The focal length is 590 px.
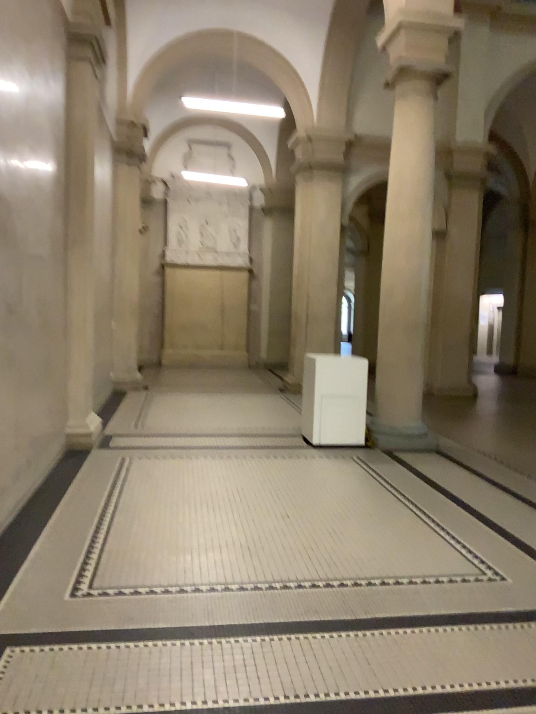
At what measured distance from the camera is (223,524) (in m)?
4.06

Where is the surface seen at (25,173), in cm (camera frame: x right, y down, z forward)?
(-169, -126, 410)

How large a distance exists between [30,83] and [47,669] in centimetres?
356

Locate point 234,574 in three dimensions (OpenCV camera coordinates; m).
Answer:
(-0.19, 1.23, 3.31)

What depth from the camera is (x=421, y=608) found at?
3006 mm

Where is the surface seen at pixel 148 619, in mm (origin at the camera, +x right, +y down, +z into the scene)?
(-576, 1257, 2814)

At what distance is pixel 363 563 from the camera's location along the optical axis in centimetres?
352

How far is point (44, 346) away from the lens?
484 centimetres

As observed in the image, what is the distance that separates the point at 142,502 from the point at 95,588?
1336 mm

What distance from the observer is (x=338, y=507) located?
4469 mm

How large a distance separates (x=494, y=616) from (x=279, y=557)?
123cm

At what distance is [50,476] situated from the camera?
4.96m

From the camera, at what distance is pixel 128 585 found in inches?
124

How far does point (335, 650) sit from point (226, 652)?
18.9 inches

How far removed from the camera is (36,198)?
431 cm

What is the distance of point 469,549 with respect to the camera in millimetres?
3777

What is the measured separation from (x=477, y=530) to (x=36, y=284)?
370cm
